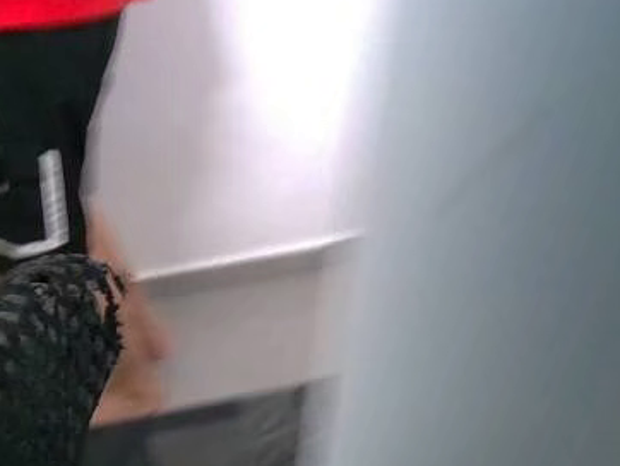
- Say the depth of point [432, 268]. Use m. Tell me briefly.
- The depth is 0.055 m.
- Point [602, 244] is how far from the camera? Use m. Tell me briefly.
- The depth is 0.047 m.
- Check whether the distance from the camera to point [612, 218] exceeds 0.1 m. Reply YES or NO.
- NO
